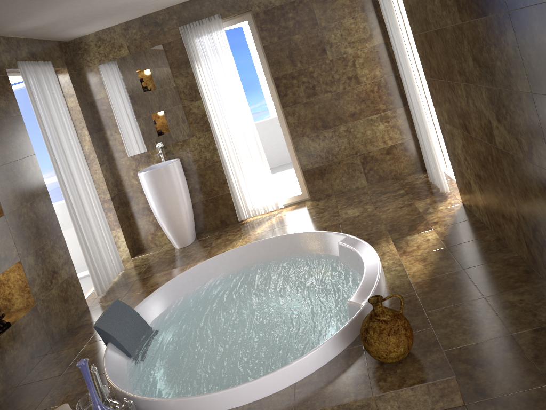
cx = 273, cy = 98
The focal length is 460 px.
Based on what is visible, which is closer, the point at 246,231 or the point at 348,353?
the point at 348,353

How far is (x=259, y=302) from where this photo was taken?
9.88 ft

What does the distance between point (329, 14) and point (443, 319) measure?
3.24 meters

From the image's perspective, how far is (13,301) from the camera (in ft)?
11.4

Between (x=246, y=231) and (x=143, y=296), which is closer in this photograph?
(x=143, y=296)

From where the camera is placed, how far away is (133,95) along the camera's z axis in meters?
5.11

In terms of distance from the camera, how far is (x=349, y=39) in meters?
4.90

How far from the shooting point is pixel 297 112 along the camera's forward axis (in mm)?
4999

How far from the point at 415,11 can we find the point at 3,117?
11.0ft

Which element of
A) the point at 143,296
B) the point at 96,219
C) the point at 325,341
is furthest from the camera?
the point at 96,219

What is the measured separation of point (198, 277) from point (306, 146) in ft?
6.33

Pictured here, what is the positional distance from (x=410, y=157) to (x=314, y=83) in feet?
4.27

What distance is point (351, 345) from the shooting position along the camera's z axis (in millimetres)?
2207

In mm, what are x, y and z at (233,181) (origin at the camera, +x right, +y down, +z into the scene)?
(-434, 917, 5103)

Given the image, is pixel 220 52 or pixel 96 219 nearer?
pixel 96 219

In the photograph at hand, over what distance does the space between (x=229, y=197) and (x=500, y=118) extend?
3366mm

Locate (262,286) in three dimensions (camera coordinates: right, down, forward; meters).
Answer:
(-0.07, 1.31, 3.23)

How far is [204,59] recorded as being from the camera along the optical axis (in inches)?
197

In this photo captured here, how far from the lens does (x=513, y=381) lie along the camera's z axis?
1.86 meters

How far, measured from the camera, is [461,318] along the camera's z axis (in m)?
2.34

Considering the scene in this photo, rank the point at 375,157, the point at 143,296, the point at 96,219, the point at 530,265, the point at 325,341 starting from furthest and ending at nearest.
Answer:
the point at 375,157
the point at 96,219
the point at 143,296
the point at 530,265
the point at 325,341

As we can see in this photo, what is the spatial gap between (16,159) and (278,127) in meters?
4.46

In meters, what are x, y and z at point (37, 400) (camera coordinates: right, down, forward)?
(-1.45, 1.85, 2.84)
